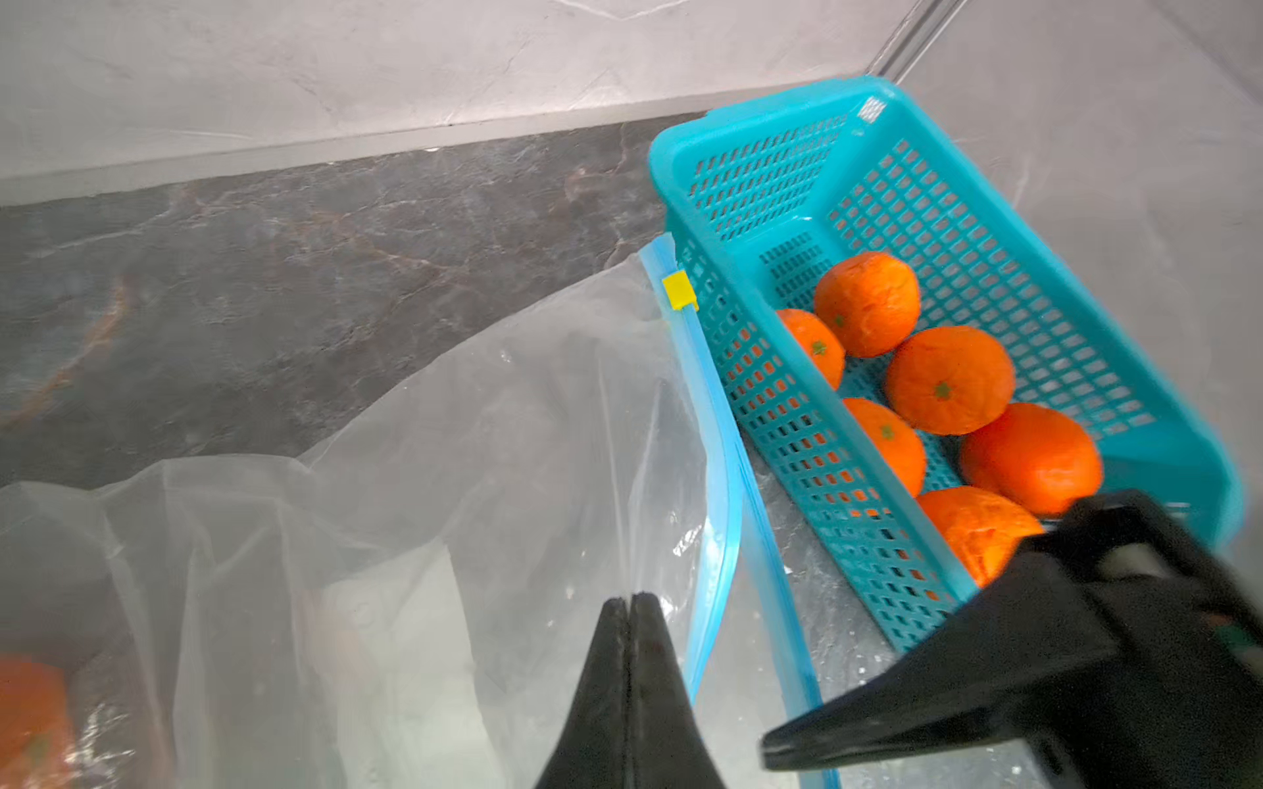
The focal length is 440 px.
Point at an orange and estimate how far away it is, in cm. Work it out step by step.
Position in the image: (949, 376)
Opposite edges: (950, 327), (950, 434)
Apparent span = 434 - 327 = 107 px
True span: about 6.9 cm
Distance from the camera = focal length * true span / apparent span = 440 * 6.9 / 107 = 28.4 cm
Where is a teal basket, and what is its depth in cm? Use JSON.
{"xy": [817, 173], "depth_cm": 36.4}
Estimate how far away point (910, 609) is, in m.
0.23
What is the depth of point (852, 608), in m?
0.28
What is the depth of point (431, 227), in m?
0.29
